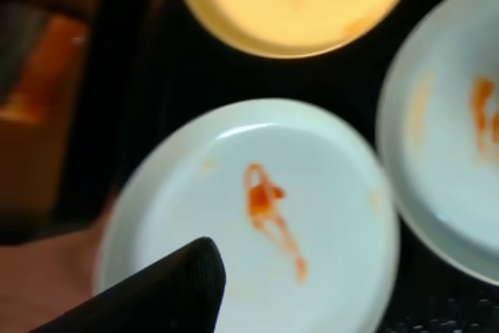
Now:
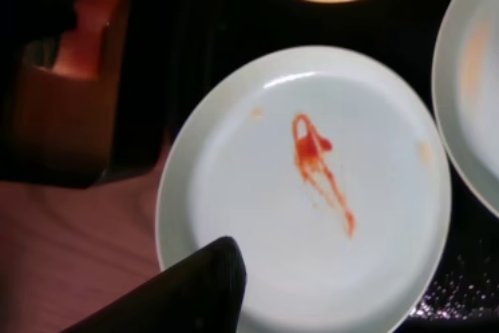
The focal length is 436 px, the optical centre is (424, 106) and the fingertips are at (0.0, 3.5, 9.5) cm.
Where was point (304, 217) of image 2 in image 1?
[255, 265]
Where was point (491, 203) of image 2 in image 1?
[436, 244]
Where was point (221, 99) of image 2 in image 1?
[174, 150]
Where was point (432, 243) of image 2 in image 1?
[380, 284]
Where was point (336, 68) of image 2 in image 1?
[289, 120]
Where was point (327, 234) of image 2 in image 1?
[277, 280]
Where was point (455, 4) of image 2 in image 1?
[401, 62]
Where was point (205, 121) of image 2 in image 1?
[156, 171]
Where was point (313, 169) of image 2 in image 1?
[265, 217]
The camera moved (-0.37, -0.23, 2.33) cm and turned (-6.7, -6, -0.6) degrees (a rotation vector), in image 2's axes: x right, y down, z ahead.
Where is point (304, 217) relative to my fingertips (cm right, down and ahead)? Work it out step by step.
In image 1: (255, 265)
Lens distortion: small
Without the rotation = (255, 265) rotated by (6.7, 6, 0.6) degrees = (309, 204)
Disparity in y = 204 - 217 = -13 px
Pixels from centre = 204 - 106 = 98 px
Depth = (focal length × move down - pixels from centre × move ahead) / disparity = (436 × (-0.23) - 98 × 2.33) / (-13) = (-100.28 - 228.34) / (-13) = -328.62 / (-13) = 25.3 cm
Right of the camera = (x - centre x) × depth / focal length = (304 - 424) × 25.3 / 436 = -7.0 cm
Down from the camera = (y - centre y) × depth / focal length = (217 - 106) × 25.3 / 436 = 6.4 cm
Offset = (right, down, depth) - fingertips = (-7.0, 6.4, 25.3) - (0.0, 3.5, 9.5) = (-7.0, 2.9, 15.8) cm
Between the fingers? no
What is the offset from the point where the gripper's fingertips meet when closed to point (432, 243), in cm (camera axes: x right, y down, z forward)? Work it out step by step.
In image 1: (380, 284)
Lens distortion: small
Without the rotation = (380, 284) rotated by (6.7, 6, 0.6) degrees = (425, 226)
Disparity in y = 226 - 243 = -17 px
Pixels from centre = 226 - 106 = 120 px
Depth = (focal length × move down - pixels from centre × move ahead) / disparity = (436 × (-0.23) - 120 × 2.33) / (-17) = (-100.28 - 279.6) / (-17) = -379.88 / (-17) = 22.3 cm
Right of the camera = (x - centre x) × depth / focal length = (432 - 424) × 22.3 / 436 = 0.4 cm
Down from the camera = (y - centre y) × depth / focal length = (243 - 106) × 22.3 / 436 = 7.0 cm
Offset = (right, down, depth) - fingertips = (0.4, 7.0, 22.3) - (0.0, 3.5, 9.5) = (0.4, 3.5, 12.8) cm
Between the fingers? no
